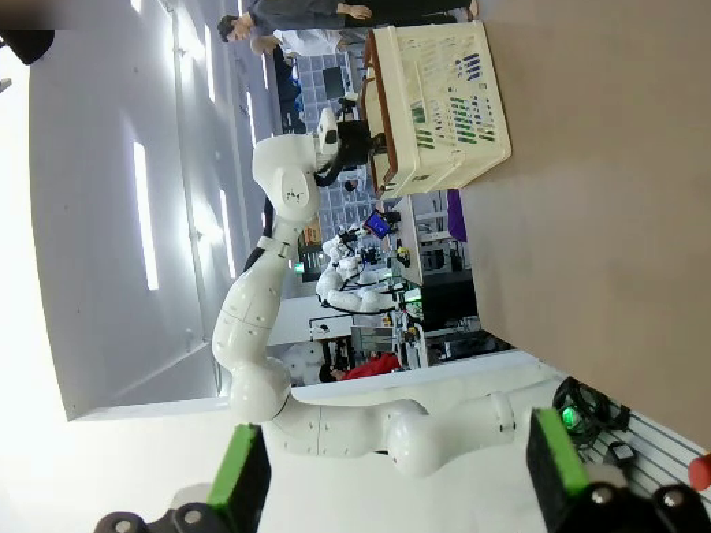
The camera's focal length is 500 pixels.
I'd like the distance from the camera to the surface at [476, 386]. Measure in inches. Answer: 69.5 inches.
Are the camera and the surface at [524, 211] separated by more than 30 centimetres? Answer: Yep.
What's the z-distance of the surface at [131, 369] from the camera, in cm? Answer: 252.1 centimetres.
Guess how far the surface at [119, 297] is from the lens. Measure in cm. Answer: 253.5 centimetres.
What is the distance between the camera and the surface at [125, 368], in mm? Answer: 2455 millimetres.
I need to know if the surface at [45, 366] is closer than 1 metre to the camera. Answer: Nope.
